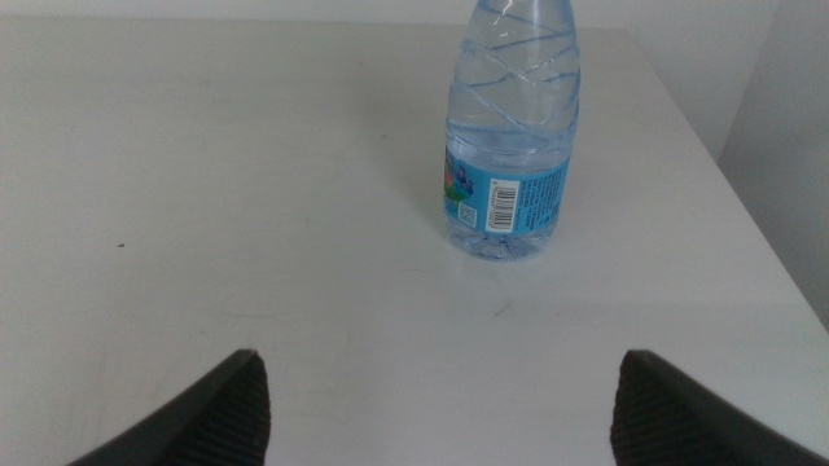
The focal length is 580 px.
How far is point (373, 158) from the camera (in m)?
0.396
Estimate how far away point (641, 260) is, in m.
0.323
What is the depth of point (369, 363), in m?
0.268
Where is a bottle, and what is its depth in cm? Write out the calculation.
Pixel: (513, 91)
Endpoints: (446, 125), (574, 132)
Span in the image = sqrt((574 - 446)^2 + (132 - 125)^2) = 128 px
Actual span: about 6.0 cm
Distance from the camera = focal length * actual span / span in the image = 580 * 6.0 / 128 = 27.2 cm
